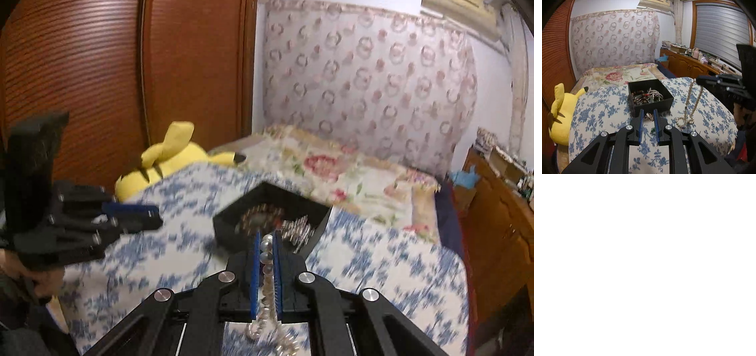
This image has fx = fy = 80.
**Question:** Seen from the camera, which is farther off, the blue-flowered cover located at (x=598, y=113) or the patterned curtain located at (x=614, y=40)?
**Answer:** The patterned curtain.

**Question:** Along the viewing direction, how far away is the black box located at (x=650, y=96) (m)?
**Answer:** 0.30 m.

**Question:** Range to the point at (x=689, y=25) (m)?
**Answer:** 1.40 m.

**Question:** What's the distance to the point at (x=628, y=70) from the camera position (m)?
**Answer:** 1.24 m.

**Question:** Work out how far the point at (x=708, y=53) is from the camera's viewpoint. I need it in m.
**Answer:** 1.30 m.

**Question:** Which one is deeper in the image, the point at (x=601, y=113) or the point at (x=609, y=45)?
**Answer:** The point at (x=609, y=45).

